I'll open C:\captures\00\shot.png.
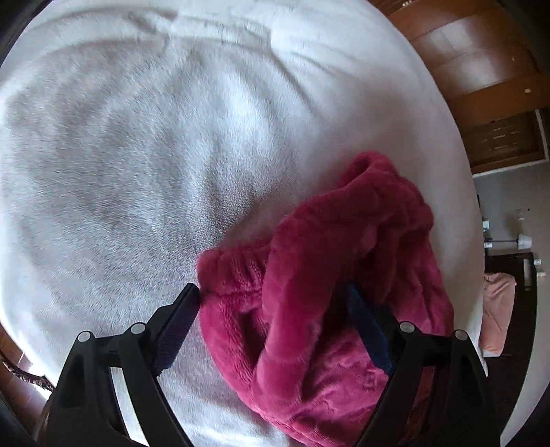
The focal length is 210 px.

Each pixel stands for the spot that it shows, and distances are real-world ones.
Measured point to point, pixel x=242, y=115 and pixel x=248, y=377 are 16 cm apart.
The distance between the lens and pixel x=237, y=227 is 12 cm.
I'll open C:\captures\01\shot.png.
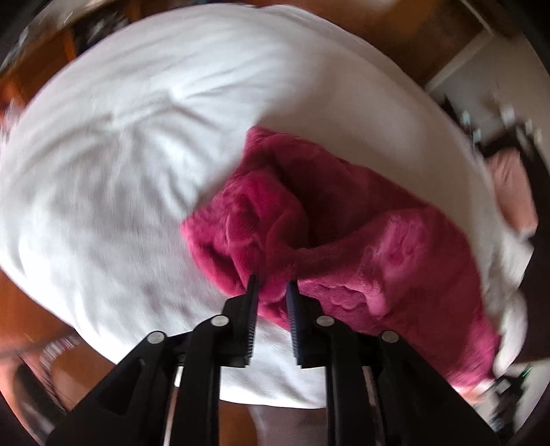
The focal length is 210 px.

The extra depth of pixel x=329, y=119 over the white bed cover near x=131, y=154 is 7 cm.
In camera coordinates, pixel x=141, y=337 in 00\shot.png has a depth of 6 cm.
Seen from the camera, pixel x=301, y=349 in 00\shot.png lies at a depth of 8 cm.
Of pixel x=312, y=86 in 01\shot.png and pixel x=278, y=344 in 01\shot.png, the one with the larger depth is pixel x=312, y=86 in 01\shot.png.
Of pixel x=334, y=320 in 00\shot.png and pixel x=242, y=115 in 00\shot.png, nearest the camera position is pixel x=334, y=320 in 00\shot.png.
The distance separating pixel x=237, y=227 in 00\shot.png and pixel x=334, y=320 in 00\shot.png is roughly 7 cm.
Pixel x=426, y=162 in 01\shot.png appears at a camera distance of 35 cm.
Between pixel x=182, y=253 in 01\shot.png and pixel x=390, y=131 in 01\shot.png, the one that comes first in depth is pixel x=182, y=253 in 01\shot.png.
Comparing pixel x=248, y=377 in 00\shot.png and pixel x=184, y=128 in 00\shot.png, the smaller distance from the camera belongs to pixel x=248, y=377 in 00\shot.png.
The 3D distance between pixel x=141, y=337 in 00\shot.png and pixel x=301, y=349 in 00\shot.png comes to 6 cm.
